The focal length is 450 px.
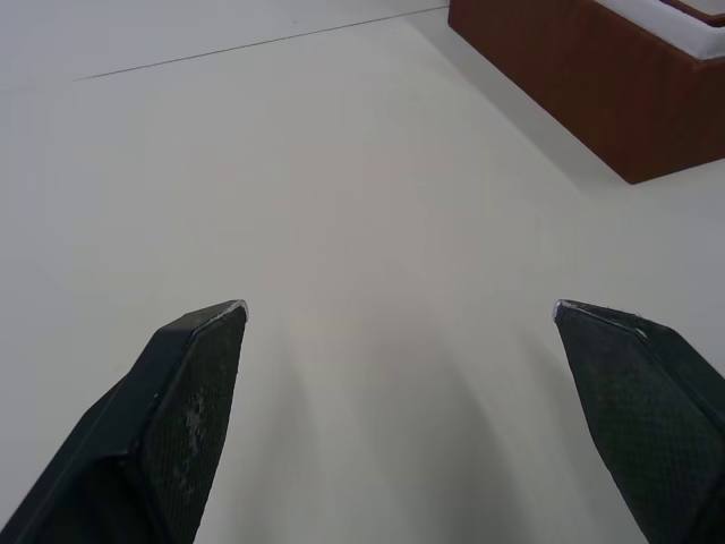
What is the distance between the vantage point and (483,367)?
0.434ft

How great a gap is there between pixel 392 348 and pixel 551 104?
15.5 centimetres

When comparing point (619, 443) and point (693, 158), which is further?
point (693, 158)

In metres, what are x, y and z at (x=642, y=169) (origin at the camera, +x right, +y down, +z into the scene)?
(0.114, -0.042, 0.182)

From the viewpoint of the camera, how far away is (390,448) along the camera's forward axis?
119 millimetres

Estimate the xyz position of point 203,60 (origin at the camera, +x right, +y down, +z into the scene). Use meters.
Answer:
(-0.094, -0.122, 0.254)

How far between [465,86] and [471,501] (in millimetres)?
204

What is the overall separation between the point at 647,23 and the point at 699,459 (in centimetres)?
16.4

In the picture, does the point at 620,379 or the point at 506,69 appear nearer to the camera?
the point at 620,379

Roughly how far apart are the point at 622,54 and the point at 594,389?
14.8 centimetres

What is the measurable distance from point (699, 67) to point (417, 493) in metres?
0.17

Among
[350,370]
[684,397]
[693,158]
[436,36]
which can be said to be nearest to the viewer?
[684,397]

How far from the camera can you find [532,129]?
0.21 meters

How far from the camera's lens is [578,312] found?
9.1 cm

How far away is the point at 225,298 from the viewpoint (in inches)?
5.69

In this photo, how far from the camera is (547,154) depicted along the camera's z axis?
0.20 metres

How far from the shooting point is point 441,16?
0.954 feet

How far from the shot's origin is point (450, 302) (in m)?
0.15

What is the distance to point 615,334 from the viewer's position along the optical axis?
0.08 metres

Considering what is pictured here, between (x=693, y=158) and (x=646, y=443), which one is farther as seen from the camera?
(x=693, y=158)

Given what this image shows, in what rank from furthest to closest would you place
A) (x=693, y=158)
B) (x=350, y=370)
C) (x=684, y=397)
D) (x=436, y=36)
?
(x=436, y=36) → (x=693, y=158) → (x=350, y=370) → (x=684, y=397)

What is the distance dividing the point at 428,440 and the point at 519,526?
0.095 ft

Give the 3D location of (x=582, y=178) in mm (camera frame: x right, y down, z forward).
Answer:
(93, -40, 191)
